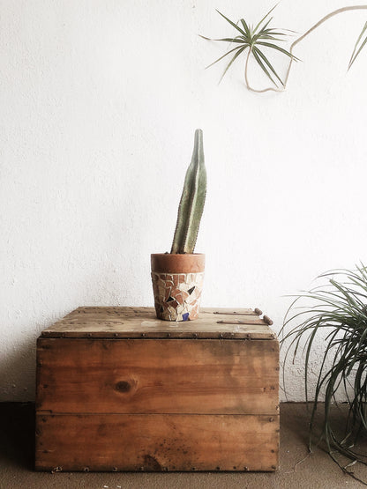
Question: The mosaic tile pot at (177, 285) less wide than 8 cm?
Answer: No.

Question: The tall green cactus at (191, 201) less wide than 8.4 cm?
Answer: Yes.

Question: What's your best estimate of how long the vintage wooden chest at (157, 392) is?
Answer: 61 cm.

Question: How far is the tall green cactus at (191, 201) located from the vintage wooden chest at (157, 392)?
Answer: 53 cm.

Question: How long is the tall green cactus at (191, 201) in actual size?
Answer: 35 cm.

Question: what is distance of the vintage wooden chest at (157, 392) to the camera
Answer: 160 cm.

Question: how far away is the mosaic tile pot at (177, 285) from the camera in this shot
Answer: 173 cm.

